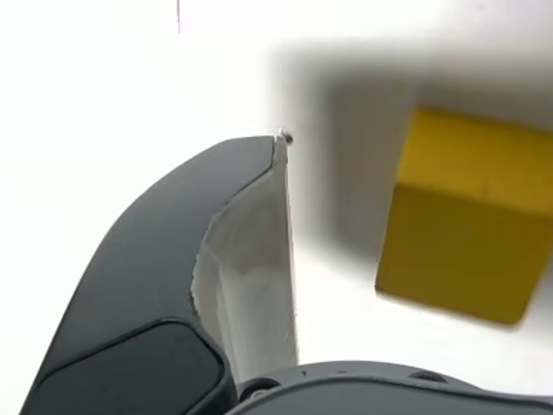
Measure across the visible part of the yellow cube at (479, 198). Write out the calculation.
True size ~ 5.5 cm
Opposite edges: (457, 310), (495, 122)
Size in pixels = sqrt((495 - 457)**2 + (310 - 122)**2) = 192 px
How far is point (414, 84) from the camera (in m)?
0.164
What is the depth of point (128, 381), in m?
0.068
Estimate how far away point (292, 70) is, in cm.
17.5
